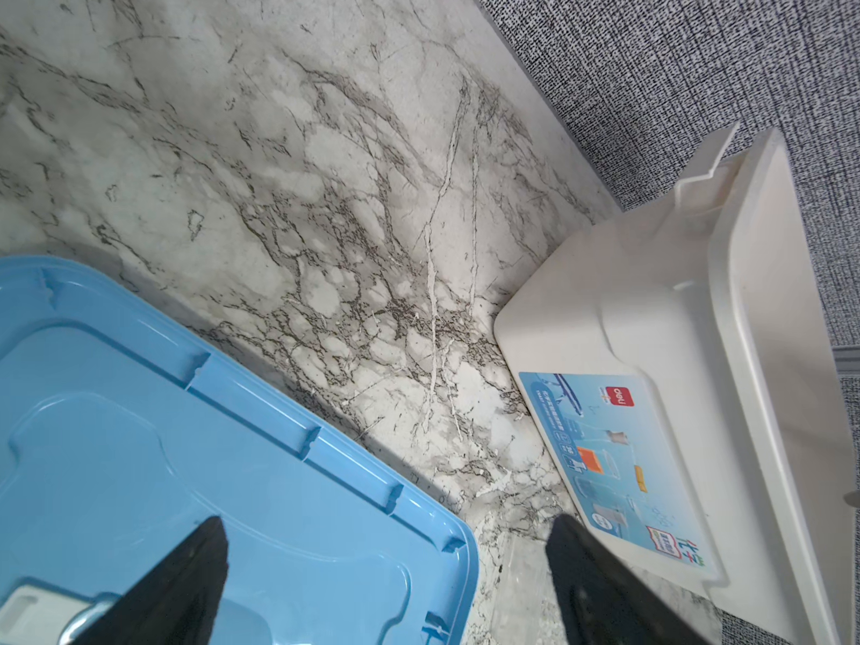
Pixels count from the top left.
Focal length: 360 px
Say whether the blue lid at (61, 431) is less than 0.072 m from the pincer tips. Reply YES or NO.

NO.

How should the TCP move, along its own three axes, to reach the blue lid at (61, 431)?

Left: 0.142 m; down: 0.020 m; forward: 0.063 m.

